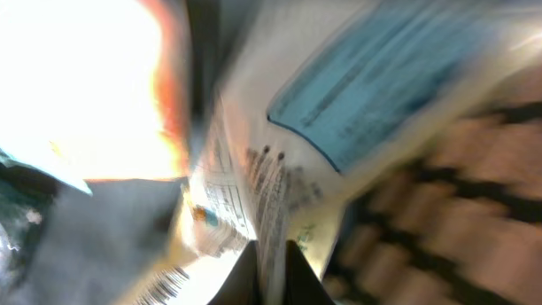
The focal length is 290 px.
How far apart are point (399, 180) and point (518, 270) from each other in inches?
2.68

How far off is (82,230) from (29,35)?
0.11m

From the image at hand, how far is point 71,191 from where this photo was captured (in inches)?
6.54

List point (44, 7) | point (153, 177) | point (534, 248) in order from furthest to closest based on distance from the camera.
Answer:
point (153, 177), point (44, 7), point (534, 248)

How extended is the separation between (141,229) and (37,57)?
105 millimetres

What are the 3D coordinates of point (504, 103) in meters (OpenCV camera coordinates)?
(0.104, -0.022, 0.128)

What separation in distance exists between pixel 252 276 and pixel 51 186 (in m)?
0.15

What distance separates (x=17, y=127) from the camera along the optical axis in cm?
13.0

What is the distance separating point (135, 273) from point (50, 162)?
84 mm

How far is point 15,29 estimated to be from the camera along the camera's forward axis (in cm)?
12.2

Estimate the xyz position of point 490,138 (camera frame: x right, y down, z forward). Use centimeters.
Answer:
(9.6, -0.6, 12.6)

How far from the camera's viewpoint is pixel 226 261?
147mm

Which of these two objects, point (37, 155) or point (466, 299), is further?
point (37, 155)

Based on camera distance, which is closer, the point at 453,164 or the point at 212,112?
the point at 453,164

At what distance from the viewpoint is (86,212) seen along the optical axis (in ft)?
0.56

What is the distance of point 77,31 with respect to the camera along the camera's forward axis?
4.85 inches

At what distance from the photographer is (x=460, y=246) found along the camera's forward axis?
0.12 meters

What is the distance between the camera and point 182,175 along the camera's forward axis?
16.2cm

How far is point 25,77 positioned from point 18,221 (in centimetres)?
7.3

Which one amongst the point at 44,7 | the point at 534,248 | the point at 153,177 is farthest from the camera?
the point at 153,177

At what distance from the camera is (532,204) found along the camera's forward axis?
101mm

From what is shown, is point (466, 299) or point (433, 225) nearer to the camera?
point (466, 299)

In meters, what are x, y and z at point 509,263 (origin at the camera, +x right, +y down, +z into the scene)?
(0.082, 0.038, 0.098)
